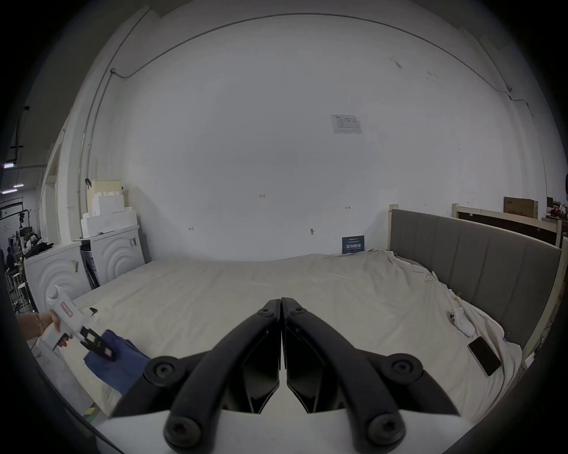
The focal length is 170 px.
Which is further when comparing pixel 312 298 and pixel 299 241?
pixel 299 241

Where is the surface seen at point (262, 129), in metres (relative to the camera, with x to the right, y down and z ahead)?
(-0.163, -0.726, 1.110)

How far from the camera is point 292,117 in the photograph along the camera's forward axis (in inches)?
42.36

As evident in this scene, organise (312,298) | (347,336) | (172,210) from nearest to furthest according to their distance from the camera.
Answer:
(347,336)
(312,298)
(172,210)

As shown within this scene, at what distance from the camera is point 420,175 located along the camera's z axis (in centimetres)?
105.4

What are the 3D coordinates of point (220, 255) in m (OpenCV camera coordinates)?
(-0.517, 0.230, 1.286)

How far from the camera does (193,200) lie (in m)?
1.24

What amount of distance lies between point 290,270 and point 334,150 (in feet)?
2.89

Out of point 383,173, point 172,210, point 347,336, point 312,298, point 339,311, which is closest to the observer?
point 347,336

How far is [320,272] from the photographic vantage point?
88.4cm

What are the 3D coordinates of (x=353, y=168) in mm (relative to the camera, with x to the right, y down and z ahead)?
(507, -427, 1106)

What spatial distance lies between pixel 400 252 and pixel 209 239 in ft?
4.57

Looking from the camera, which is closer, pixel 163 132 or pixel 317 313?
pixel 317 313

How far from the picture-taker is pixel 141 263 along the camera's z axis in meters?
1.19

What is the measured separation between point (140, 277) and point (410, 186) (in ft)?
7.03

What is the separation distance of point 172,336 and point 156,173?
1.44 metres

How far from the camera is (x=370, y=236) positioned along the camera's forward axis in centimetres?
117.1

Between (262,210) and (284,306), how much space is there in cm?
113.7

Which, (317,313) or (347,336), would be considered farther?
(317,313)

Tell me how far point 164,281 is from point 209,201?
68.2 centimetres

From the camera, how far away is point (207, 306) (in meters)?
0.61

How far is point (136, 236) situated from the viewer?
117.1 centimetres

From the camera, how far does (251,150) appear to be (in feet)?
3.75
